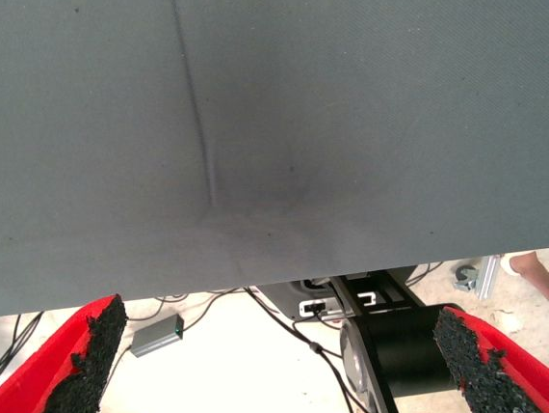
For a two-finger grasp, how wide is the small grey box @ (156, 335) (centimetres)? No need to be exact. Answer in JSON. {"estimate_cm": 10}
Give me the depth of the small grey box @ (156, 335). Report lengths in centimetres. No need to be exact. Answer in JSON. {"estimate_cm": 142}
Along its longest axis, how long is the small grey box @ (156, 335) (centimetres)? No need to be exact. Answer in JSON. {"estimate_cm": 22}
